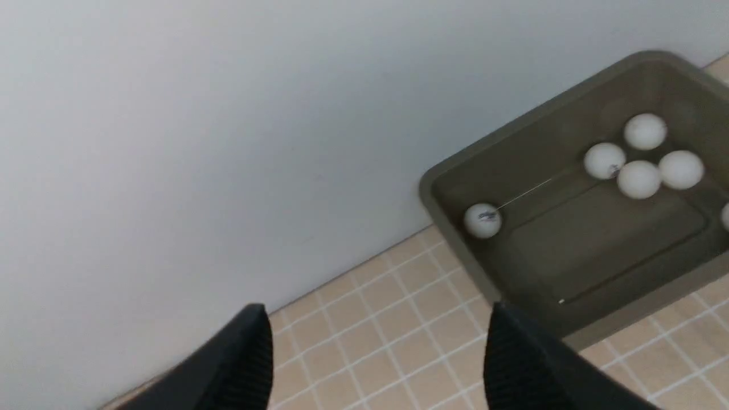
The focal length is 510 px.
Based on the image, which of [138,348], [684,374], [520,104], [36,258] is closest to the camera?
[36,258]

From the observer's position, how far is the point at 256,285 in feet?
1.888

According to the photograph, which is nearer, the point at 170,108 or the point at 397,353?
the point at 170,108

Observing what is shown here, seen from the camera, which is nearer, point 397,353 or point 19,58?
point 19,58

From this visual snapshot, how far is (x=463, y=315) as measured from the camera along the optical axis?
0.547 metres

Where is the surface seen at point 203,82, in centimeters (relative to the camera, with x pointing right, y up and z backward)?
(-11.6, 9.1, -36.5)

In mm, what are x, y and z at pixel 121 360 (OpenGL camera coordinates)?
(-277, -168, -583)

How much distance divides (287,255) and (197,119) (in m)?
0.213

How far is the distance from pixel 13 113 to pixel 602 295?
0.512 meters

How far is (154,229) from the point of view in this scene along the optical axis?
1.483 feet

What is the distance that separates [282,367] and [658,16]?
0.542 metres

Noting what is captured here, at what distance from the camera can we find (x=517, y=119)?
53.8 cm

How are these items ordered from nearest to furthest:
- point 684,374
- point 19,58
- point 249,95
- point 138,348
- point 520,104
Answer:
point 19,58 → point 249,95 → point 684,374 → point 520,104 → point 138,348

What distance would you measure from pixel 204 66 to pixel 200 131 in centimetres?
5.6

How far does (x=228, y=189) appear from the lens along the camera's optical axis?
45.0 cm

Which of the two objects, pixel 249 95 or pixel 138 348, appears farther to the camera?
pixel 138 348

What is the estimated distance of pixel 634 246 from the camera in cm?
52.3

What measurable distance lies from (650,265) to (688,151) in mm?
137

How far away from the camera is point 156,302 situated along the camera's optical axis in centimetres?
53.0

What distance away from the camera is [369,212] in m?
0.557

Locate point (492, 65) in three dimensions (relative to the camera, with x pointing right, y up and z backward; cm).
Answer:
(11.5, 13.4, -47.0)

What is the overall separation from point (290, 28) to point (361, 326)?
34.0 cm

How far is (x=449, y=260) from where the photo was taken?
1.915 feet
